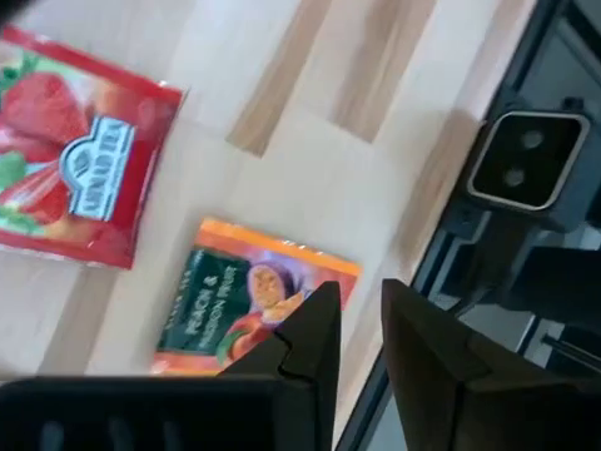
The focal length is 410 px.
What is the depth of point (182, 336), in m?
0.16
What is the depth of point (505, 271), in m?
0.18
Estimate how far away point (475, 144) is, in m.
0.20
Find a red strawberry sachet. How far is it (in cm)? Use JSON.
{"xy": [50, 123], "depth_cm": 12.2}
